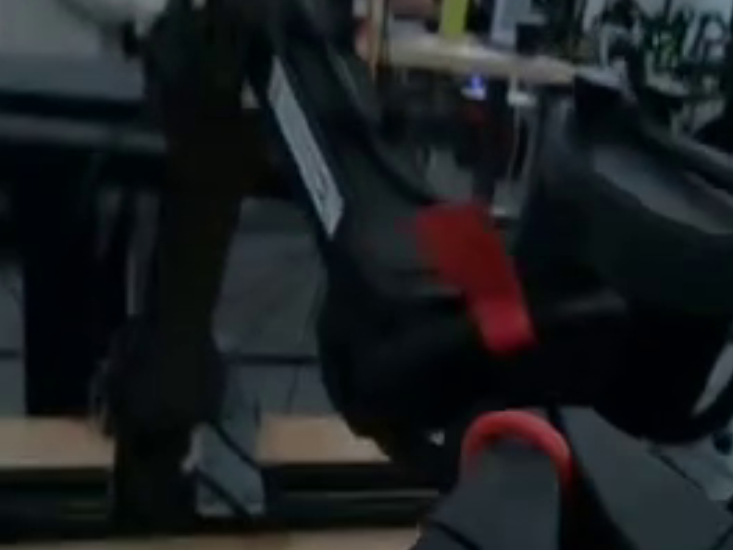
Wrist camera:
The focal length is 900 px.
What's the z-distance of point (26, 265) from the camera? Measure in inches. Digits only.
Answer:
41.1
I'd like the distance from the camera to point (723, 29). Measure in inches. Digits only.
Answer:
188.8
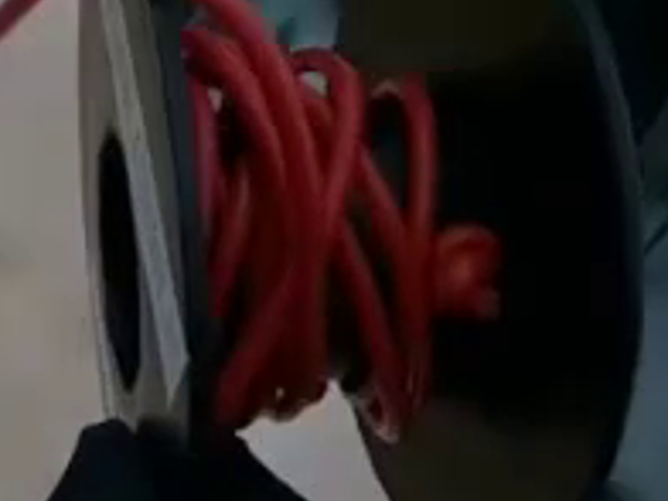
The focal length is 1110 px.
What's the z-distance of point (274, 386) from the camera? Measure in inches. Digits only.
Answer:
4.3
I'd like the distance from the camera to point (28, 373). Measure in inches. Digits only.
Answer:
16.7
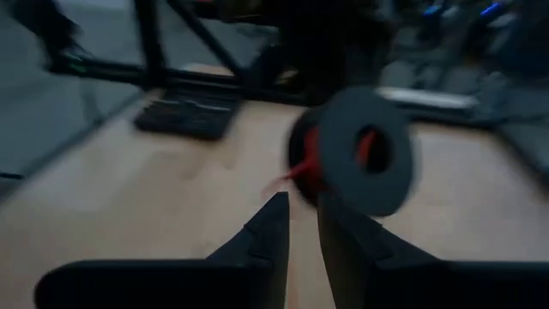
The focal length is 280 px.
What's the z-distance of point (86, 162) from the camera? Measure in inches. Digits only.
Answer:
15.5
I'd like the distance from the camera to point (287, 100). Measure in inches. Digits only.
Answer:
23.9
